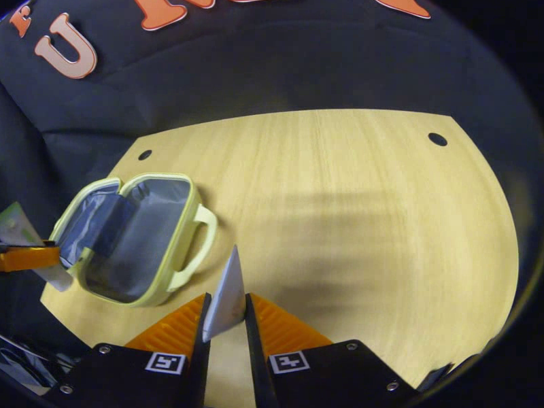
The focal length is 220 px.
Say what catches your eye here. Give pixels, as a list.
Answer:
- pale tube (226,291)

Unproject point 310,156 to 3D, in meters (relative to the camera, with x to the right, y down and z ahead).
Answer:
(0.087, -0.115, 0.468)

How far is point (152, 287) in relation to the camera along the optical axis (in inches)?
10.36

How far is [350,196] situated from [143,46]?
610mm

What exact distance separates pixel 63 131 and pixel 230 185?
2.548 ft

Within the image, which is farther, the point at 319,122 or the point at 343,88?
the point at 319,122

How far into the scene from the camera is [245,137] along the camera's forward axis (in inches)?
21.86

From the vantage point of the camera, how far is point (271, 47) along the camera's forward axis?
0.37 m

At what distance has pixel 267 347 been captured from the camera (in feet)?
0.27

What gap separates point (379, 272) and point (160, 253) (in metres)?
0.38

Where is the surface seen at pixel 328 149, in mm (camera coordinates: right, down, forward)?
(131, -137, 472)

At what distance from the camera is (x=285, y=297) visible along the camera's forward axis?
295 millimetres

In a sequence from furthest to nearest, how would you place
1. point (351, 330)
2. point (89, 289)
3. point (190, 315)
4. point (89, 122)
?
point (89, 122) > point (89, 289) > point (351, 330) > point (190, 315)

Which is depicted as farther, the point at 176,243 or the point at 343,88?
the point at 343,88

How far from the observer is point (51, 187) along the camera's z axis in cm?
58.5

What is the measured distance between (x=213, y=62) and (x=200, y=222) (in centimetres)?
43.0

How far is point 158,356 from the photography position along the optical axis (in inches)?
2.31

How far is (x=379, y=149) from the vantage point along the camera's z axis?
44.6cm
